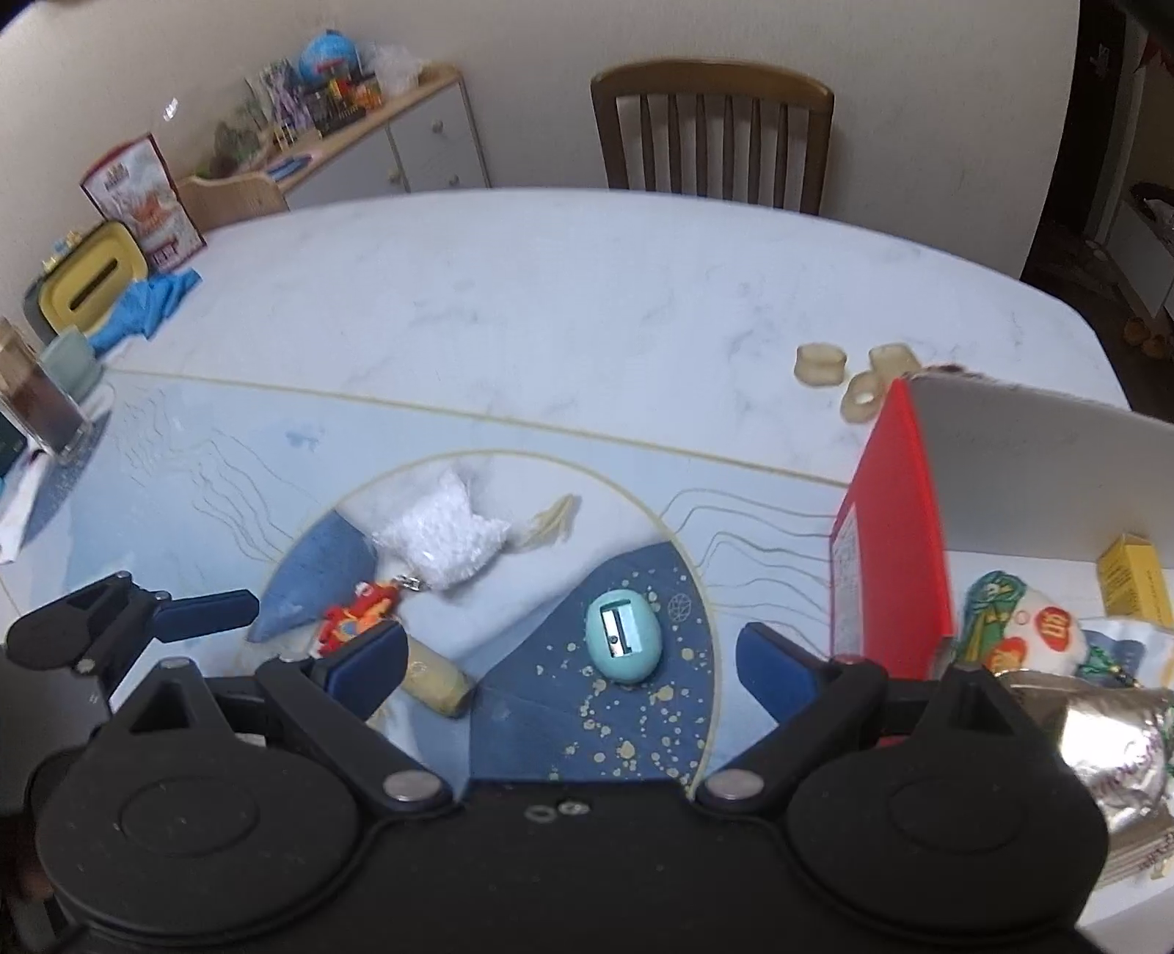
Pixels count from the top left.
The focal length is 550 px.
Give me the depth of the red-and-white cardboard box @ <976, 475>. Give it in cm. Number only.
18.4
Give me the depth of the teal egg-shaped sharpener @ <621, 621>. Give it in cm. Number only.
22.1
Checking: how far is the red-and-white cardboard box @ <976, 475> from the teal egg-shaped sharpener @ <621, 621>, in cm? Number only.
16.5
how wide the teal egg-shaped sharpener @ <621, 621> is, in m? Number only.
0.031
